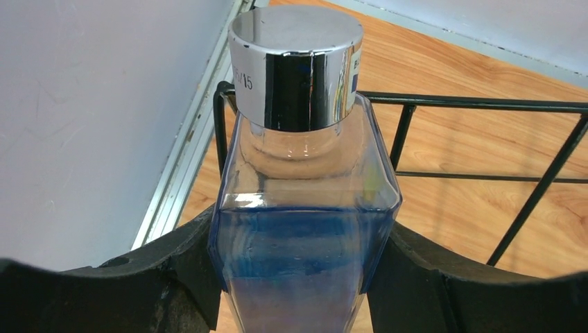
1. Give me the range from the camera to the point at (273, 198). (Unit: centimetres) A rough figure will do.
Depth: 8 cm.
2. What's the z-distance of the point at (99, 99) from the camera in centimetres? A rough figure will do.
It's 24 cm away.
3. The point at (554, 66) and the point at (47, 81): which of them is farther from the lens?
I'd go with the point at (554, 66).
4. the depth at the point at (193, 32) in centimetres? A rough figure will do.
I'd say 34 cm.
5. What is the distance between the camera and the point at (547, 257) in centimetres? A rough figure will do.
The point at (547, 257) sits about 33 cm away.
